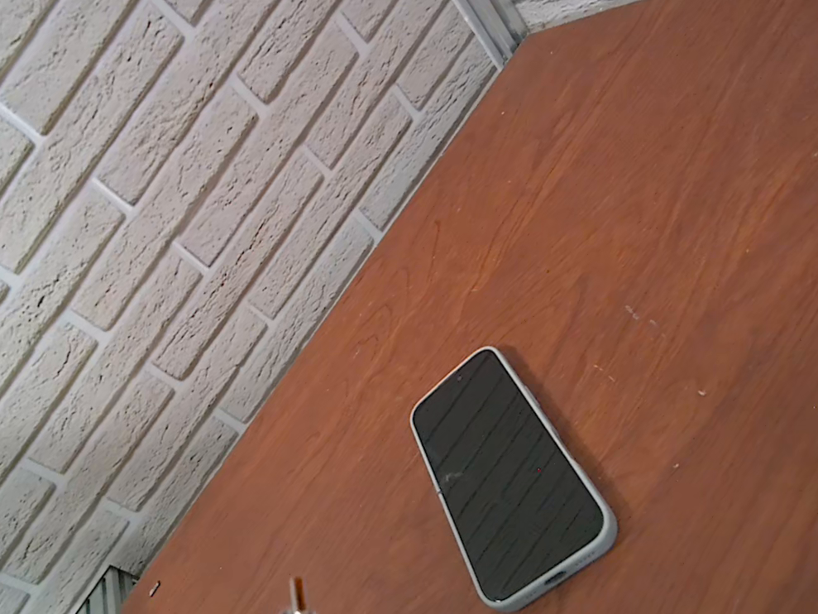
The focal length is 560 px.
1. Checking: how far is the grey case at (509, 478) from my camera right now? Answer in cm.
about 30.6 cm
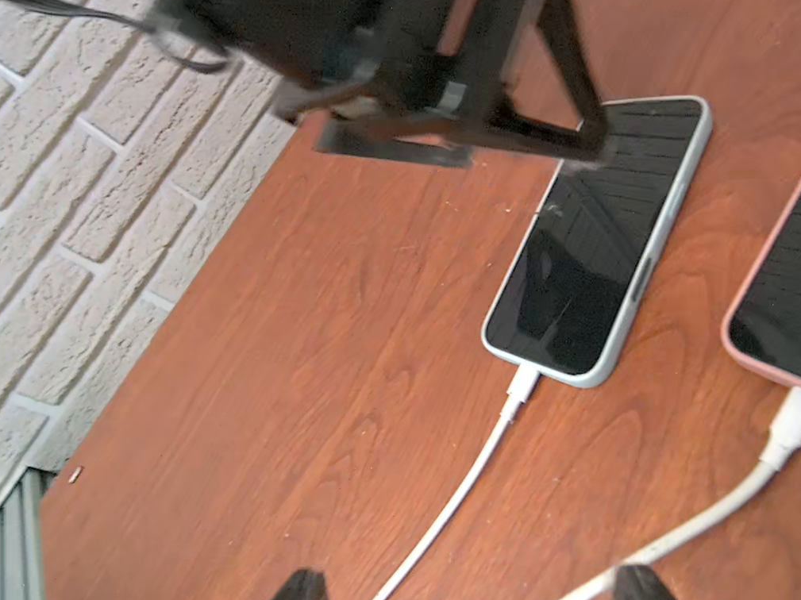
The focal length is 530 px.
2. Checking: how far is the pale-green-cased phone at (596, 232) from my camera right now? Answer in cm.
about 27.5 cm
